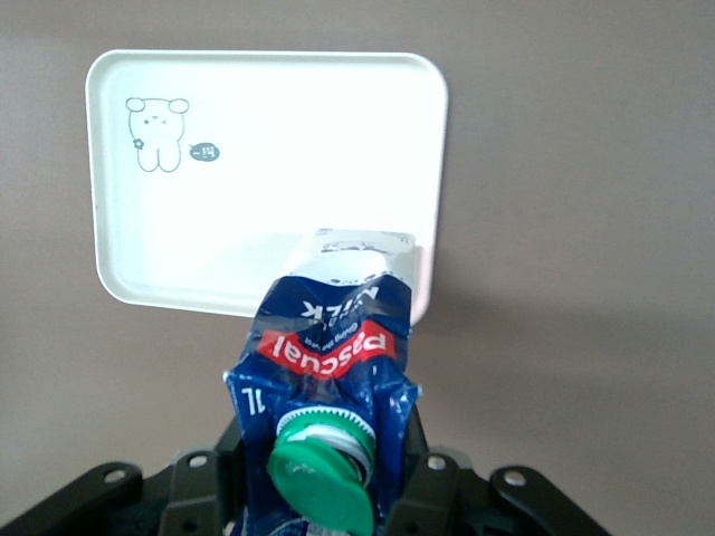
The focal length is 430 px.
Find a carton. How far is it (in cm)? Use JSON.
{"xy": [327, 347], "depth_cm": 14.7}
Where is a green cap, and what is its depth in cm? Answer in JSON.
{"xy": [324, 469], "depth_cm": 11.3}
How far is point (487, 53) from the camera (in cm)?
32.3
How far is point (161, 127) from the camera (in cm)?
37.2
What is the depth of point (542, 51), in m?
0.317
